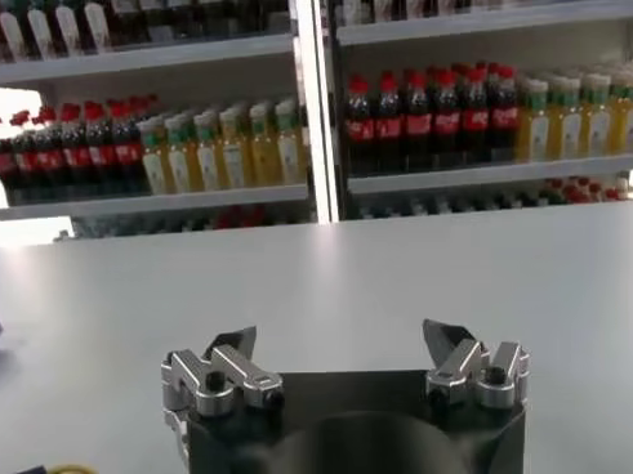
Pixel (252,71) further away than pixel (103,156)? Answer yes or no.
Yes
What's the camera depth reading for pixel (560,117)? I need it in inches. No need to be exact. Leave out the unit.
40
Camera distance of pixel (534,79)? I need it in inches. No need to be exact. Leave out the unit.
44
